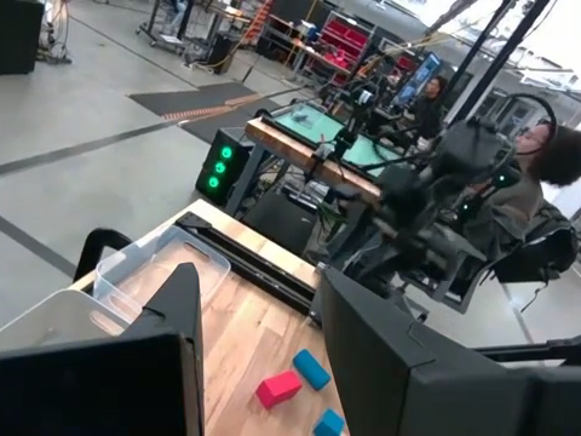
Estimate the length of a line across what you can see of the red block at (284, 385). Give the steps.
True span ≈ 6.5 cm
Opposite edges: (259, 398), (298, 378)
Span in the image = sqrt((298 - 259)^2 + (398 - 378)^2) = 44 px
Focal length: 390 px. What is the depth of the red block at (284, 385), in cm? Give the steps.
Depth = focal length * true span / span in the image = 390 * 6.5 / 44 = 57.6 cm
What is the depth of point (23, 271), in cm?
166.3
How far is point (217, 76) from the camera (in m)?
5.292
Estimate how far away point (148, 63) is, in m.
4.974
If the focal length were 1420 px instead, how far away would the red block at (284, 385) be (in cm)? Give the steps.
Depth = focal length * true span / span in the image = 1420 * 6.5 / 44 = 209.8 cm
